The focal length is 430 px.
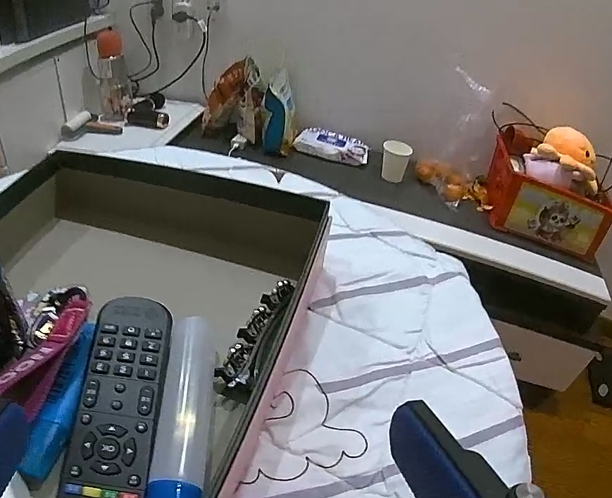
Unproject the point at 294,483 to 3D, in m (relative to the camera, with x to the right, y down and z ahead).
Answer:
(-0.001, 0.115, 0.194)

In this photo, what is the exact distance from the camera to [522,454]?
221 millimetres

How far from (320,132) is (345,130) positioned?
7.0cm

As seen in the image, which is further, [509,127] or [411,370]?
[509,127]

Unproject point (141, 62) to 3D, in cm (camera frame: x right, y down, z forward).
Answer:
(-45.9, -56.6, 114.6)

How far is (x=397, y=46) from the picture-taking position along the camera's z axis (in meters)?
0.987

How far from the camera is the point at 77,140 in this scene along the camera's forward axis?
99.1cm

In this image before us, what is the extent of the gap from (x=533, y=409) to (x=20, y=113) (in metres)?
1.566

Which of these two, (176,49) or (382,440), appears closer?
(382,440)

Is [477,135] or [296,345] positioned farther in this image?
[477,135]

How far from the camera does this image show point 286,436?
0.704 ft

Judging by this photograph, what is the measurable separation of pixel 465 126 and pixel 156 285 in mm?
953

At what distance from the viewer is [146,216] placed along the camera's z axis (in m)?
0.322

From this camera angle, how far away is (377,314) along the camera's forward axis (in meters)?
0.292

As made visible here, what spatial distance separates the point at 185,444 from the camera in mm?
177

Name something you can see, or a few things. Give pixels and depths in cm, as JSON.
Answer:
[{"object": "quilted bedspread", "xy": [391, 362], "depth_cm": 26.2}, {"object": "plush toy", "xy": [567, 151], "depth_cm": 88.4}, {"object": "low cabinet", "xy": [532, 250], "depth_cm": 94.6}]

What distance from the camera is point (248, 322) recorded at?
25.4 cm

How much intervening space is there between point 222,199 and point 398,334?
153 mm
